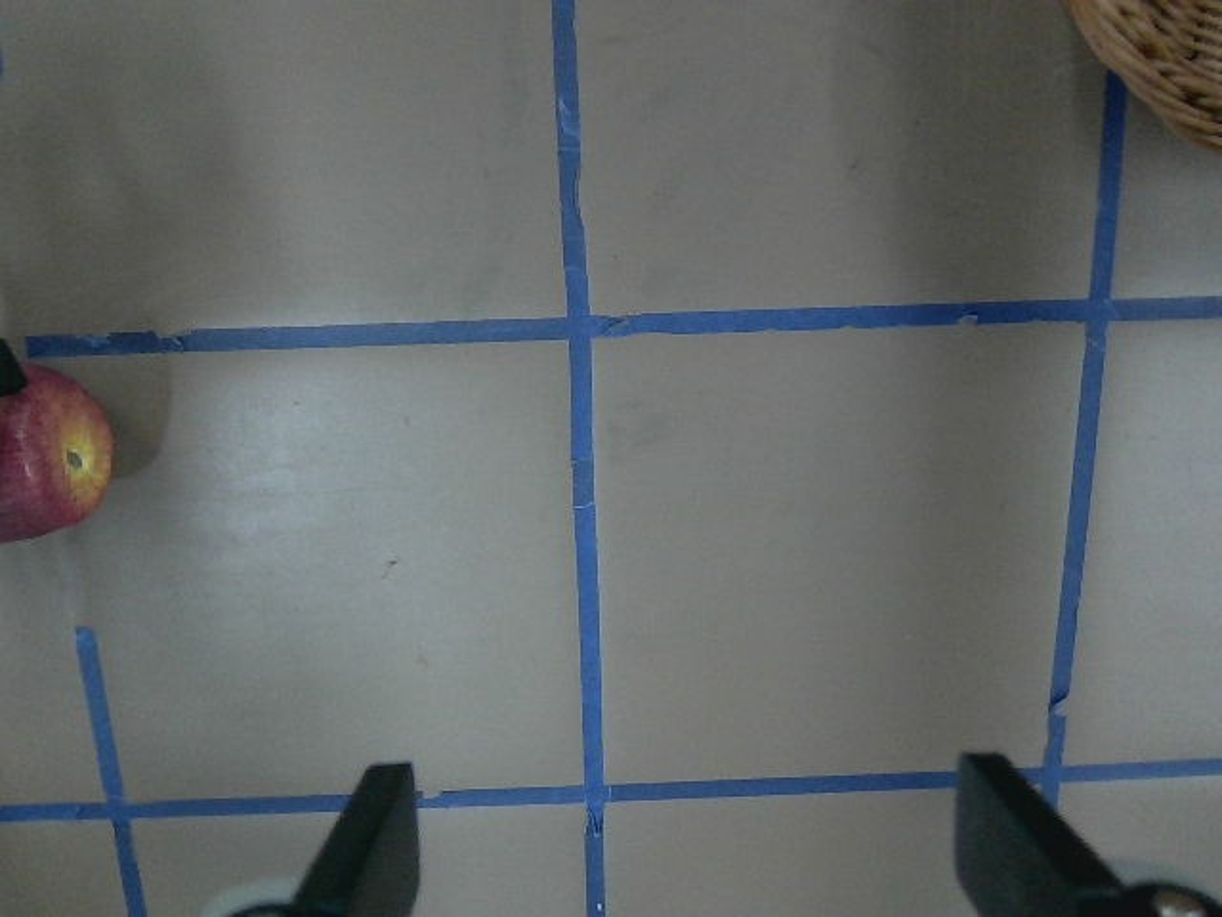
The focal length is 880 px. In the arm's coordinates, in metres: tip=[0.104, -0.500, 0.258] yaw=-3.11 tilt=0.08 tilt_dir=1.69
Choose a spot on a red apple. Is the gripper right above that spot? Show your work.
Red apple: at (58, 440)
Spot straight below the gripper: (638, 485)
Error right in the picture ≈ -0.237 m
Error up in the picture ≈ 0.035 m
Picture right, in the arm's axes = (cos(yaw), sin(yaw)) = (cos(-3.11), sin(-3.11)) = (-1.000, -0.032)
Picture up, in the arm's axes = (-sin(yaw), cos(yaw)) = (0.032, -1.000)
Move = error right × picture right + error up × picture up = -0.237 × (-1.000, -0.032) + 0.035 × (0.032, -1.000) = (0.238, -0.027) m
Target = tip + move = (0.104, -0.500) + (0.238, -0.027) = (0.342, -0.527) m
Distance to move = √(0.238² + (-0.027)²) = 0.240 m
Lined up (within 0.02 m)? 0.240 ≥ 0.02, so no
